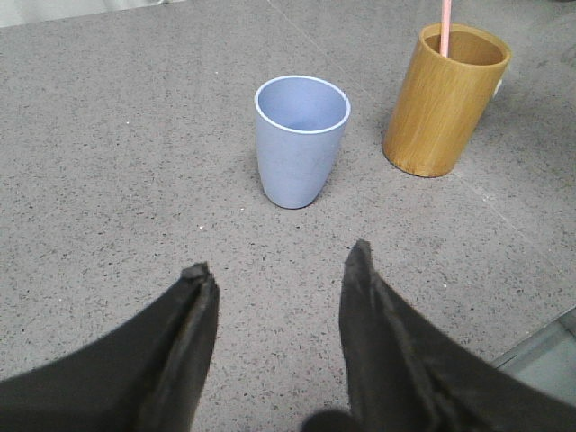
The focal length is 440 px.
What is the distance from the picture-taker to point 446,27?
41.9 cm

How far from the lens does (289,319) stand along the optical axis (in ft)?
1.135

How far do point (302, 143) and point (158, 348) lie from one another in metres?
0.277

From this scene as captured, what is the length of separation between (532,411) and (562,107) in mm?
628

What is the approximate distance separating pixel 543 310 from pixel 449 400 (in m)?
0.364

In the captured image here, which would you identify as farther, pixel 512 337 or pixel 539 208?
pixel 539 208

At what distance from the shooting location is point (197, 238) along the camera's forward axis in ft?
1.280

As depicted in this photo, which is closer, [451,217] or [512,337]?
[512,337]

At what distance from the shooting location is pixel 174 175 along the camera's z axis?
43.9 cm

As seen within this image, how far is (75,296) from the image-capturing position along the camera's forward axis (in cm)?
34.4

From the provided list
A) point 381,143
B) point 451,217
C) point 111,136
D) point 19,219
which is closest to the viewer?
point 19,219

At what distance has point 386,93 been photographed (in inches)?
22.46

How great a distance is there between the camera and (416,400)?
7.5cm

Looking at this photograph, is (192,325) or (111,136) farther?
(111,136)

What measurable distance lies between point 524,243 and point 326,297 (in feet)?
0.664

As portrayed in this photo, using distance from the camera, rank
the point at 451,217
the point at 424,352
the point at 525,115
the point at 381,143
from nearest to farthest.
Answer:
the point at 424,352, the point at 451,217, the point at 381,143, the point at 525,115

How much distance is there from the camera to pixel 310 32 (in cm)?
66.2

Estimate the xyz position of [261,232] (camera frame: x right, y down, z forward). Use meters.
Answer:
(-0.025, 0.033, 0.401)

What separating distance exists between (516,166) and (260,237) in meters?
0.303

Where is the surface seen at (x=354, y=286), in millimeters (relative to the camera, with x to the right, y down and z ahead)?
(17, 24, 115)

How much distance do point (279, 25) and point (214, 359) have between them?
513 millimetres

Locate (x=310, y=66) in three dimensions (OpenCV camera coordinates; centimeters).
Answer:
(2.9, -17.6, 59.8)

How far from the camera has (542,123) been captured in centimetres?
55.3
